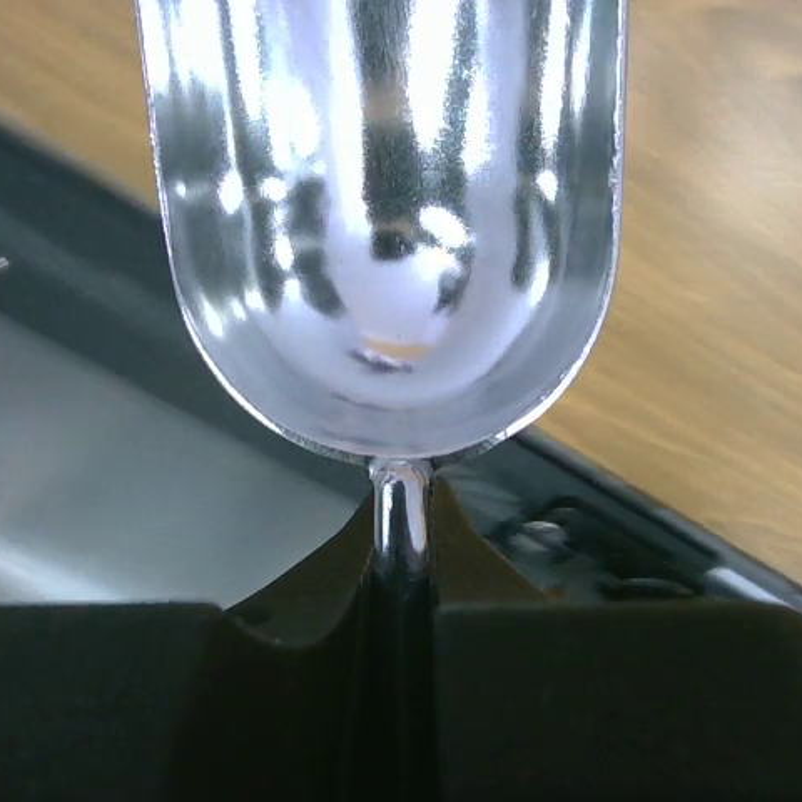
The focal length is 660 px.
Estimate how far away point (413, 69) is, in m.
0.095
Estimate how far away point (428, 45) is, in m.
0.094
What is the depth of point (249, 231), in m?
0.102
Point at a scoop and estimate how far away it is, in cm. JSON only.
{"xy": [390, 174], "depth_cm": 10.0}
